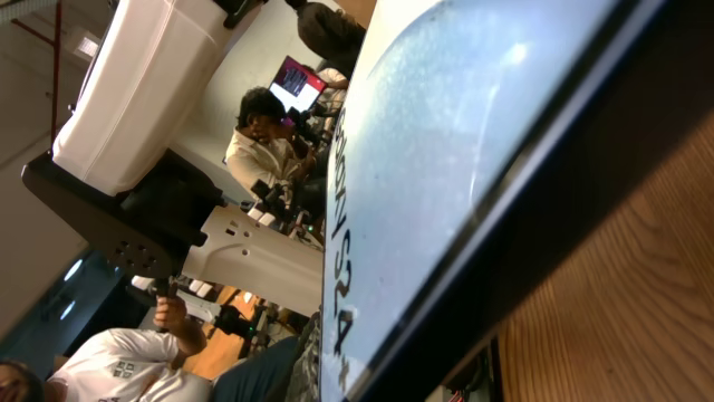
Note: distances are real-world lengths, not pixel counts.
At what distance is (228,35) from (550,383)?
41.8cm

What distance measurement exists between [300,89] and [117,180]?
317.5 centimetres

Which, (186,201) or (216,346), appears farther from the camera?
(216,346)

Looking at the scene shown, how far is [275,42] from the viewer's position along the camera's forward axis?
3.332 meters

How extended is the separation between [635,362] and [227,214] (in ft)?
1.259

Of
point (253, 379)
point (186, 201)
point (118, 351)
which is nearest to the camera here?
point (186, 201)

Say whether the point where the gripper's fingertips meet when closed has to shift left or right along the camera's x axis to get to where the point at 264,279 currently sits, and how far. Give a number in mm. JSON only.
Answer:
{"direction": "left", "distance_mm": 82}

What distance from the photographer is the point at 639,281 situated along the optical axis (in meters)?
0.342

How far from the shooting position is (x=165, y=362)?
56.16 inches

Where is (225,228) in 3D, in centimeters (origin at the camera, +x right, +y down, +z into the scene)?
(-11.4, 2.6, 32.2)

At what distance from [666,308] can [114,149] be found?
0.463m

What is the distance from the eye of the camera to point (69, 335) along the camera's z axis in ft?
11.568

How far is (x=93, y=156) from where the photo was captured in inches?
10.08

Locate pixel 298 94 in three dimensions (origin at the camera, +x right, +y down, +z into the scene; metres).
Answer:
(-0.501, -0.953, 3.285)

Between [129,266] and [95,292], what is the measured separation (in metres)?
4.361

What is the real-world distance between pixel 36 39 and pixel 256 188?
2.756 meters

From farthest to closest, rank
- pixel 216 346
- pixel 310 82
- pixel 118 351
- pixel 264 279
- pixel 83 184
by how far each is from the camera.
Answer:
pixel 310 82 > pixel 216 346 > pixel 118 351 > pixel 264 279 > pixel 83 184

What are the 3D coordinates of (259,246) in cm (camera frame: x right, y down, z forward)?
(-8.5, 4.2, 32.8)

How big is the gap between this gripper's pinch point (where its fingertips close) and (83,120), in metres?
0.251

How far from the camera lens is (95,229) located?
28.6cm

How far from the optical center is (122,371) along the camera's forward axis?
1.302 m

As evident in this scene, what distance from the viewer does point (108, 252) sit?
0.302 meters

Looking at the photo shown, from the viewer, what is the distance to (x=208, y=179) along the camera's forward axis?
345mm

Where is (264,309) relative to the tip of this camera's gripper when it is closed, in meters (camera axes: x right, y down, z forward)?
(-0.379, 0.437, 1.449)

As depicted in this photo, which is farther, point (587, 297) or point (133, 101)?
point (587, 297)

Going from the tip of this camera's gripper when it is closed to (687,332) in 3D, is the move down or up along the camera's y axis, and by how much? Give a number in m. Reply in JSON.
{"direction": "down", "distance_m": 0.073}

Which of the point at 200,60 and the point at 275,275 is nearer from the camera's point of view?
the point at 200,60
